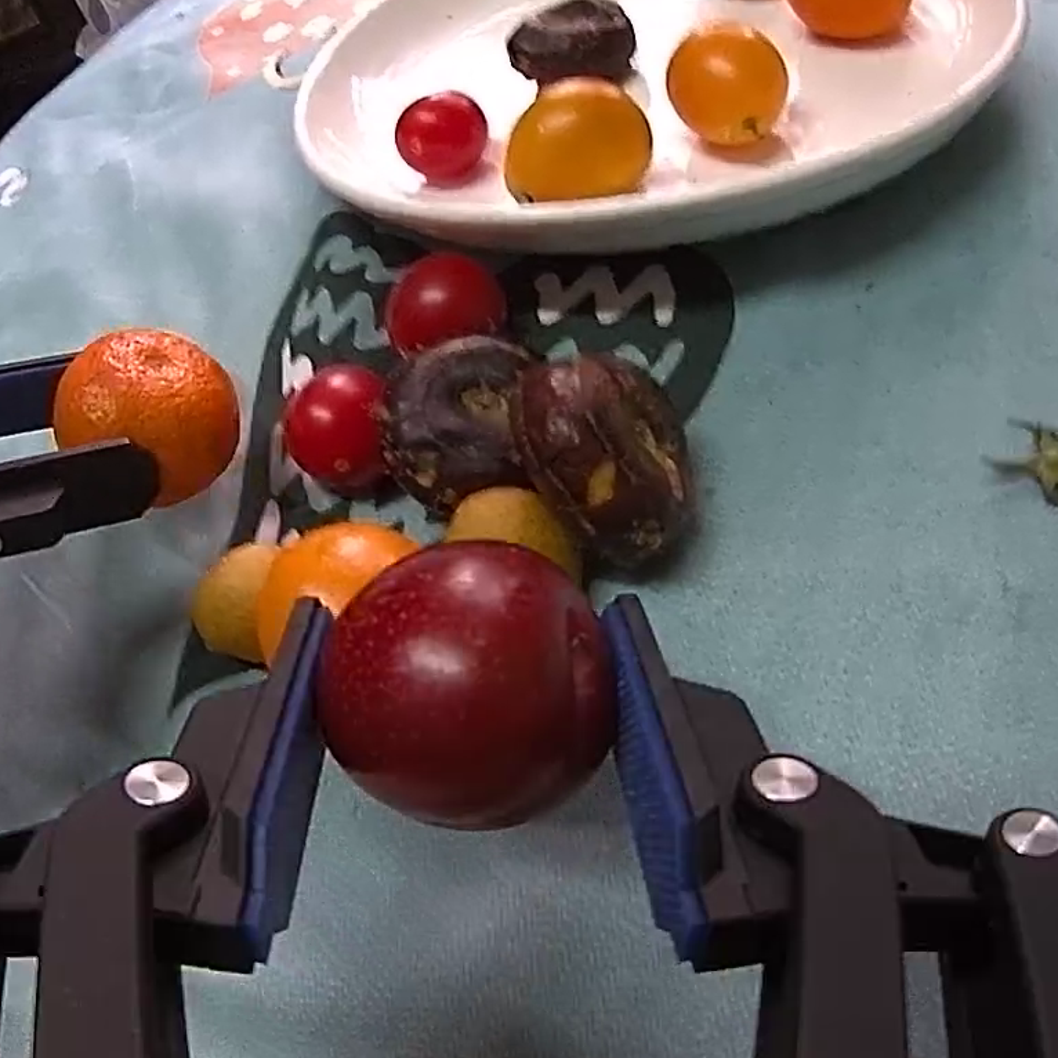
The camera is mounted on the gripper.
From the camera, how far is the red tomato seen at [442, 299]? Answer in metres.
0.208

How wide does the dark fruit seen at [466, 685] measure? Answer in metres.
0.037

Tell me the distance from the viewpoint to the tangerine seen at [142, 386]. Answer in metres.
0.177

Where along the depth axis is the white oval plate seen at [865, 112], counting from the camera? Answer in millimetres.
225

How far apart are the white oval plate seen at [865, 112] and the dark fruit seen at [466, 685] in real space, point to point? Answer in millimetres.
214

